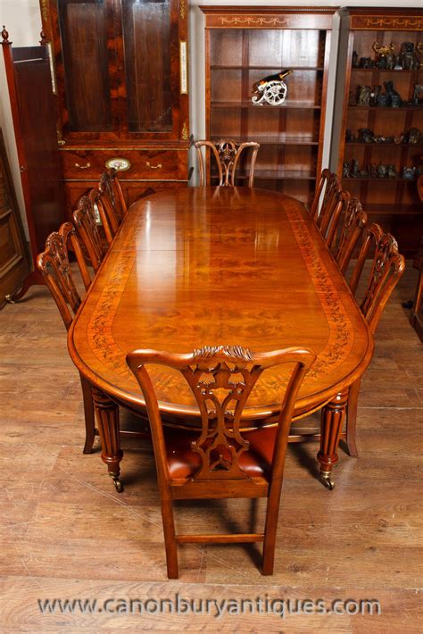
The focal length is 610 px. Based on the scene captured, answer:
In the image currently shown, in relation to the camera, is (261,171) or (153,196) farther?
(261,171)

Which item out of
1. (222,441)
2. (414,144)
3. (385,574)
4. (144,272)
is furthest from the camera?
(414,144)

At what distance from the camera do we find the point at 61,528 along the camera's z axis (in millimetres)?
2143

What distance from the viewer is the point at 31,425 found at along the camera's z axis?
2688 mm

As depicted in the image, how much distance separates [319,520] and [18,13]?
13.1ft

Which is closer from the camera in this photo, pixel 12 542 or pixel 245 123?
pixel 12 542

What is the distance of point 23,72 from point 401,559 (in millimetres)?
3239

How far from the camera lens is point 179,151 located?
13.8ft

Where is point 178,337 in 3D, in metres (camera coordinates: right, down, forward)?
(-0.11, 0.06, 1.92)

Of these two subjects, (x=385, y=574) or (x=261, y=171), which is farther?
(x=261, y=171)

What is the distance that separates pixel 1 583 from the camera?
75.9 inches

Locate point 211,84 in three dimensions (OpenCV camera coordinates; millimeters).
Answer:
(3, -1751, 4562)

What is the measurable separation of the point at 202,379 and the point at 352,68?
328 centimetres

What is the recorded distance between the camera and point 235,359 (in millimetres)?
1390

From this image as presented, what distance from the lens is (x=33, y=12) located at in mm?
4297

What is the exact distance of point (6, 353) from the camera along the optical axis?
330 cm

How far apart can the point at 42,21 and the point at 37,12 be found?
48 centimetres

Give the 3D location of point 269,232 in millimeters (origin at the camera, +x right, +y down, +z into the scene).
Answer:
(280, -410, 2943)

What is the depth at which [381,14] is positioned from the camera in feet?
13.0

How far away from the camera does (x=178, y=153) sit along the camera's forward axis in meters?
4.22

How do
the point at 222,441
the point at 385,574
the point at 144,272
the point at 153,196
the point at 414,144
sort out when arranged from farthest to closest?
the point at 414,144 → the point at 153,196 → the point at 144,272 → the point at 385,574 → the point at 222,441

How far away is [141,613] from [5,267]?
283 centimetres

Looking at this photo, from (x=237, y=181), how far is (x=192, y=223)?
5.85 feet
